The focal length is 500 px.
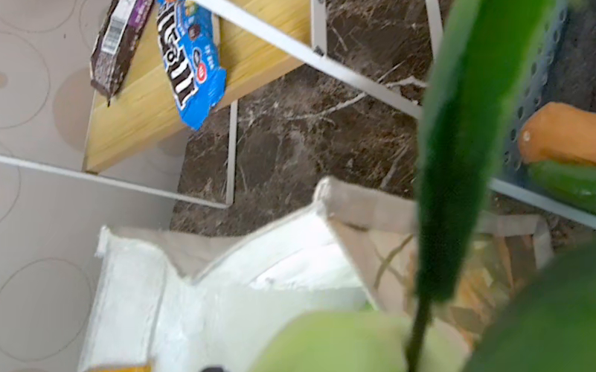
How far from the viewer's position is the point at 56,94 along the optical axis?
0.640m

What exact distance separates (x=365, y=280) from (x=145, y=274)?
4.73 inches

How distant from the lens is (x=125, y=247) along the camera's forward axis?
24.4cm

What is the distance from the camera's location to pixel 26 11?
615mm

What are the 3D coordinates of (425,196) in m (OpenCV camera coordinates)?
(0.027, 0.002, 0.105)

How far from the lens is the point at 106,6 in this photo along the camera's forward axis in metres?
0.677

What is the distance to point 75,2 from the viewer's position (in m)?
0.652

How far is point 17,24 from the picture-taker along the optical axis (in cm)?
61.0

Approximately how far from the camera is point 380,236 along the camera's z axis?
0.644 feet

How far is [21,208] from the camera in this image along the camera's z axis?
2.040ft

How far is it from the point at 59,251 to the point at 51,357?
112mm

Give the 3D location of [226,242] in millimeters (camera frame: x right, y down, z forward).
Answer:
(-30, 22, 234)

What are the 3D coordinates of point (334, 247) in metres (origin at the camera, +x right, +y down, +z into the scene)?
(0.016, 0.021, 0.198)

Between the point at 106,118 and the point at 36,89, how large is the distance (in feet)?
0.692

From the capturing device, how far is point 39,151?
2.068 feet
